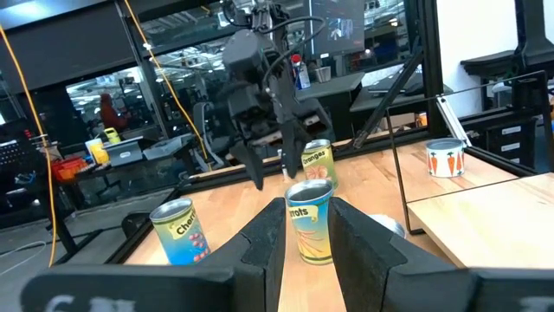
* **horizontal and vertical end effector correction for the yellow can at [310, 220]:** right by 27 millimeters, down by 135 millimeters
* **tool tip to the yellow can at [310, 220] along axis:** 204 millimeters
